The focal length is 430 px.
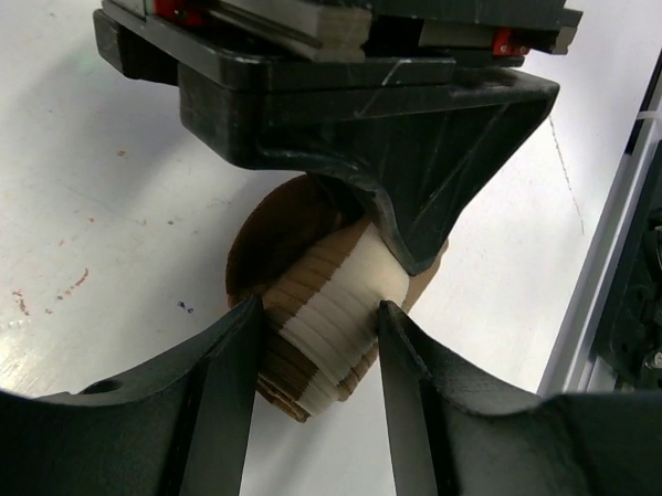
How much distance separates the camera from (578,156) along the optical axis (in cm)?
29.1

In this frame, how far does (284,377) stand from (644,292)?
26.1cm

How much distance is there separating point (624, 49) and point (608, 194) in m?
0.14

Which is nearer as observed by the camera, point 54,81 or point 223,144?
point 223,144

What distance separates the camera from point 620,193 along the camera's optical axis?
0.30 metres

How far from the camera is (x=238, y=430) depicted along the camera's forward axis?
4.39 inches

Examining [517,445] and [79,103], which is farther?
[79,103]

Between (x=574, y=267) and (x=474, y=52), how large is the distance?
21.4 cm

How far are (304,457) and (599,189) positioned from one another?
26.4 cm

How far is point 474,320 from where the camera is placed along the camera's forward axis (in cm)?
22.6

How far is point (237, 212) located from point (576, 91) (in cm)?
26.4

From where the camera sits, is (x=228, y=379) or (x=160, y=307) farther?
(x=160, y=307)

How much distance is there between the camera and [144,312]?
0.16 meters

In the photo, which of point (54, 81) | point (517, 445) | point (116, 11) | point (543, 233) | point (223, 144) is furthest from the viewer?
point (543, 233)

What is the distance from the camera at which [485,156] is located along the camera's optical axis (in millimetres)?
130

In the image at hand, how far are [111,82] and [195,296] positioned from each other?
8.9cm

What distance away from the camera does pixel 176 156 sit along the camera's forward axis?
17.4cm

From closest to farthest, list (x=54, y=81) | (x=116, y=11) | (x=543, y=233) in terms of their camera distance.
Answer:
(x=116, y=11) < (x=54, y=81) < (x=543, y=233)

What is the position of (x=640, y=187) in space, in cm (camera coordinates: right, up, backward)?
(22.8, 4.5, -31.3)

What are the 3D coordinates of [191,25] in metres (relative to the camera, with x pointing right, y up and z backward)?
(-0.023, 0.037, -0.072)

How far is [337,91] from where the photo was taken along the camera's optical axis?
6.9 cm

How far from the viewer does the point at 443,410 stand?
60 millimetres

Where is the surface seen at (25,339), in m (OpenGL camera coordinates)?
(-0.100, -0.030, -0.142)
